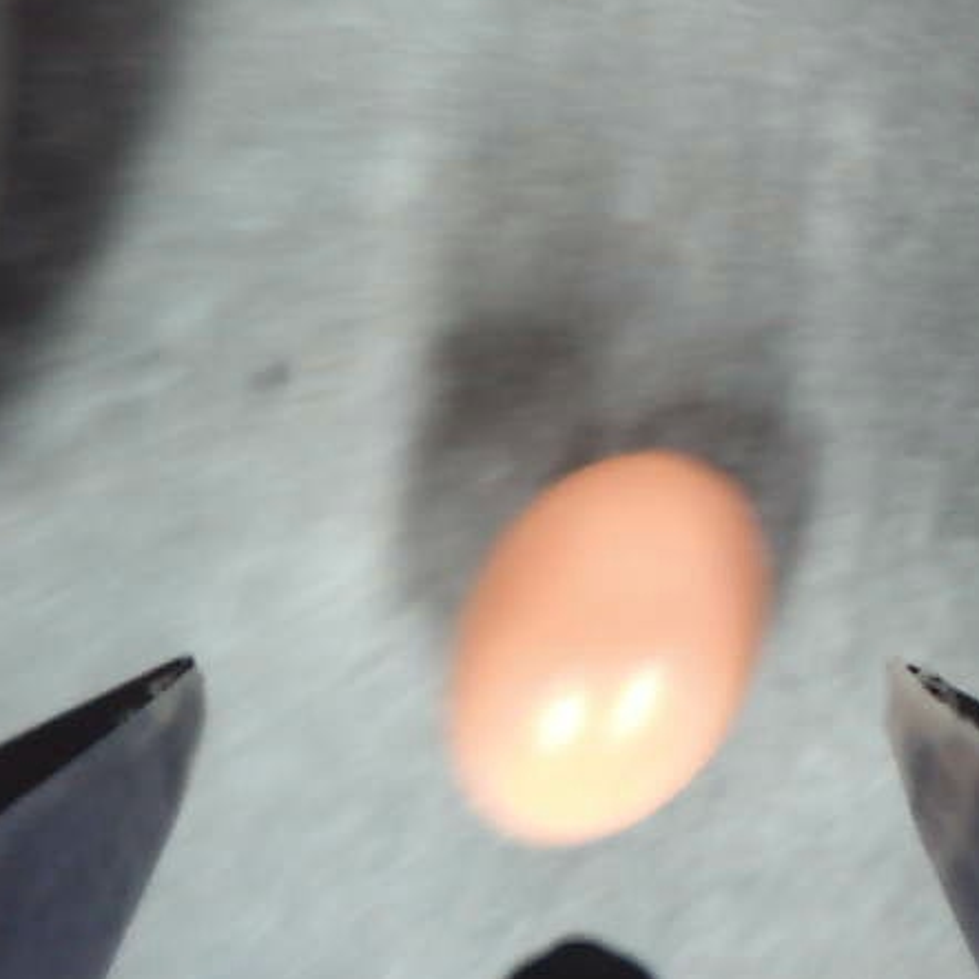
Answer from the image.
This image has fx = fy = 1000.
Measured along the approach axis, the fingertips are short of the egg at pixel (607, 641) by 1.5 cm.
